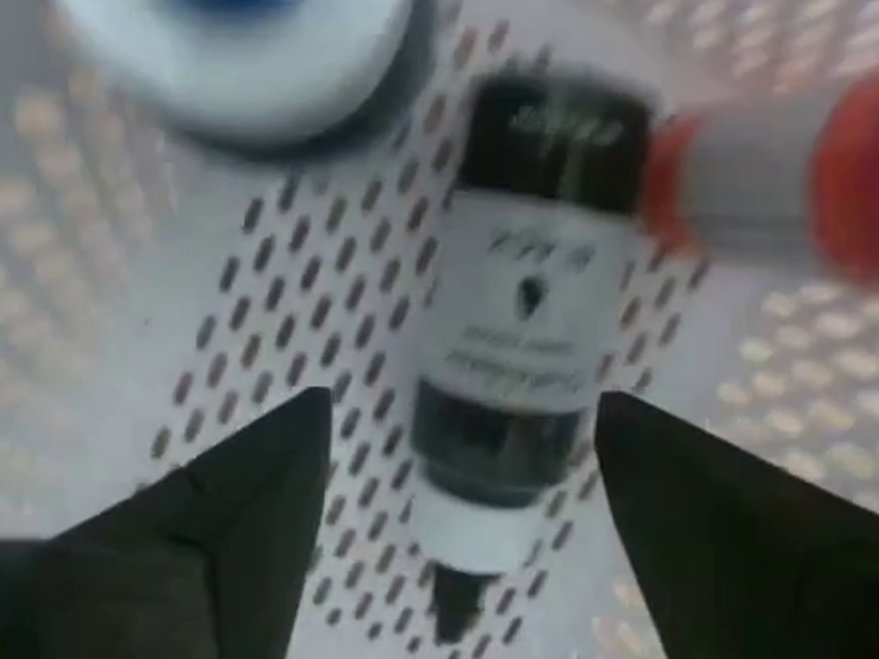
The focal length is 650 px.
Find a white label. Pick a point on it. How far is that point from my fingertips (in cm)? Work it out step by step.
Where the fingertips would meet: pixel (478, 413), depth: about 10.9 cm
White label: pixel (569, 245), depth: about 12.1 cm
Forward = object depth - fingertip depth = 12.1 - 10.9 = 1.2 cm
Right of the fingertips: about 1.8 cm
Down from the fingertips: about -2.9 cm
Total distance = sqrt(forward^2 + right^2 + down^2) = sqrt(1.2^2 + 1.8^2 + (-2.9)^2) = 3.6 cm
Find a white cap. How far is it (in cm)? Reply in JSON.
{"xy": [475, 537], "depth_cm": 13.7}
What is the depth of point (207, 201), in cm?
14.5
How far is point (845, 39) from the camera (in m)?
0.15
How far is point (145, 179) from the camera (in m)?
0.14
